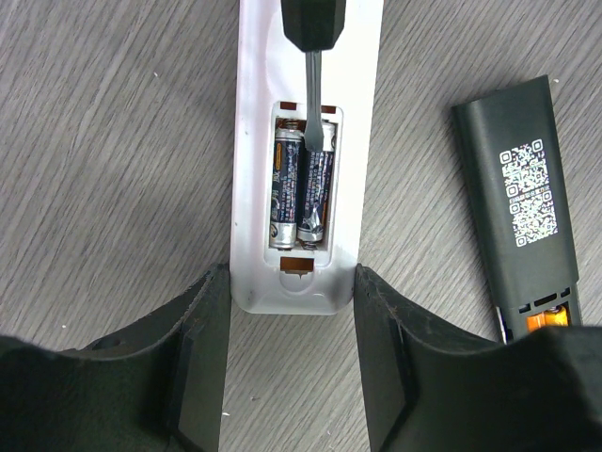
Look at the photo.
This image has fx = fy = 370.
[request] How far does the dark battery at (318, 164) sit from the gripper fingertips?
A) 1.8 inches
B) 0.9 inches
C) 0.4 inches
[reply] A
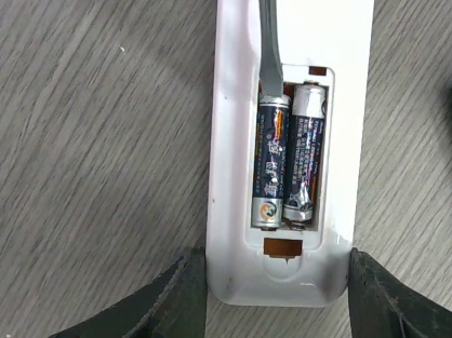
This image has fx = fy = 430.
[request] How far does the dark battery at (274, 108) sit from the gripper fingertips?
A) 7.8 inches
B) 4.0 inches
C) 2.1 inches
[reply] C
